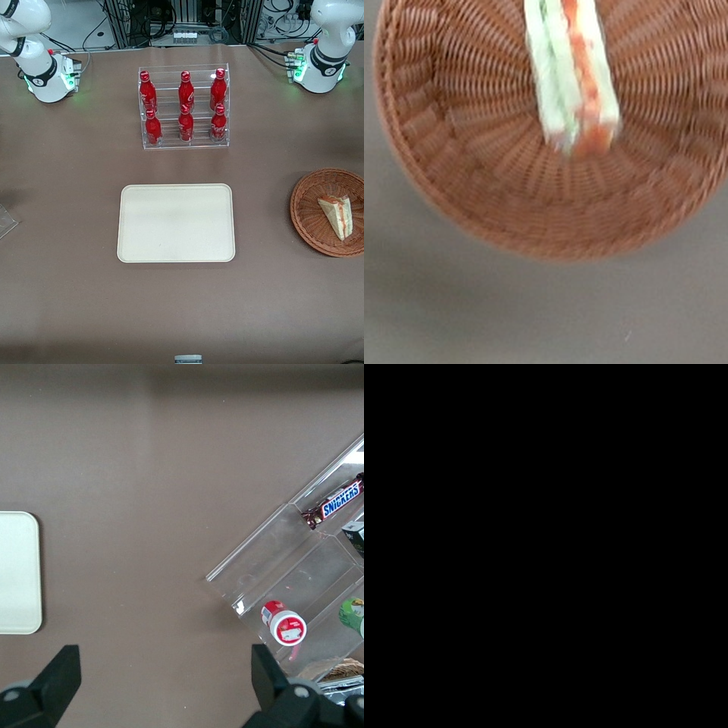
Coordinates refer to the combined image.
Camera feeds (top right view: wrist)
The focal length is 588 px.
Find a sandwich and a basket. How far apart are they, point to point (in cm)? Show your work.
Sandwich: at (570, 53), depth ≈ 39.8 cm
Basket: at (439, 119), depth ≈ 50.0 cm
Gap across the image ≈ 11.0 cm
Depth gap = 50.0 - 39.8 = 10.2 cm
Straight-line distance = √(gap across the image² + depth gap²) = √(11.0² + 10.2²) = 15.0 cm
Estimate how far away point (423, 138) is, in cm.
48.9
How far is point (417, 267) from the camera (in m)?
0.586
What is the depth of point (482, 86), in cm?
48.9
